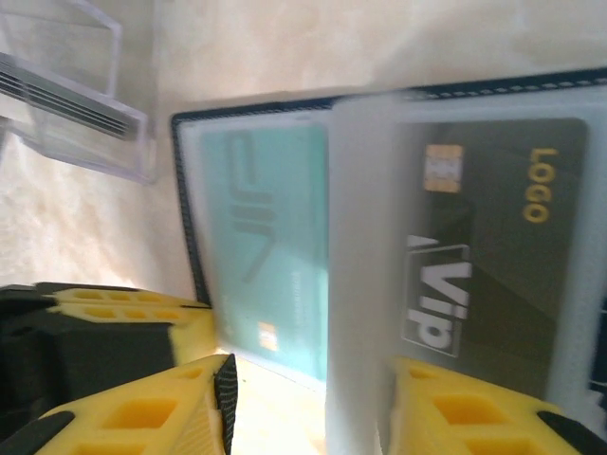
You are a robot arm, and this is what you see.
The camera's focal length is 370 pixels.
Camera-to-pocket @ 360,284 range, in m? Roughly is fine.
Roughly 0.11 m
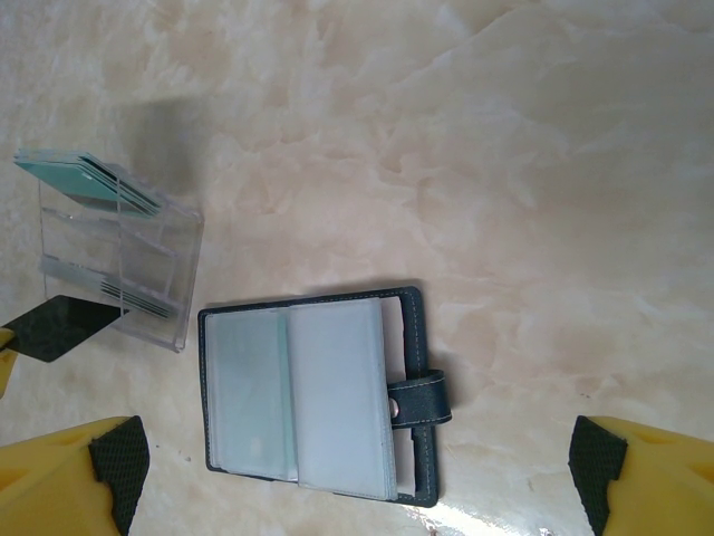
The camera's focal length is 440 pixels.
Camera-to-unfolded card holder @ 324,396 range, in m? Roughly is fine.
Roughly 0.23 m
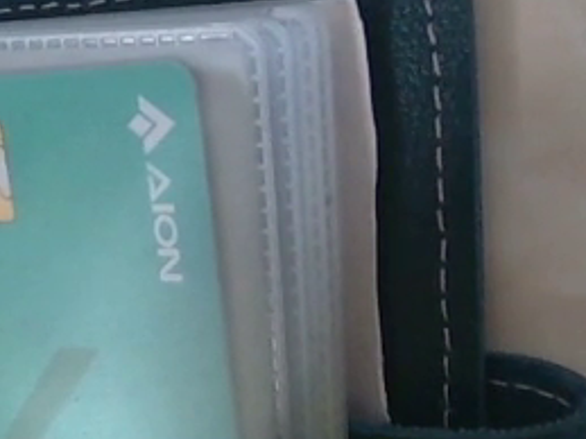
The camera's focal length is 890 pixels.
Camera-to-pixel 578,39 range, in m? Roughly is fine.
Roughly 0.08 m
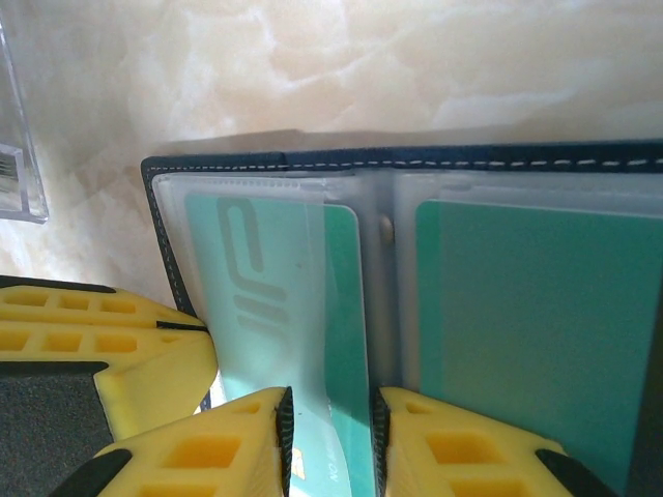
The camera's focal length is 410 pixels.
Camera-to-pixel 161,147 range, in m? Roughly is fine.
Roughly 0.12 m
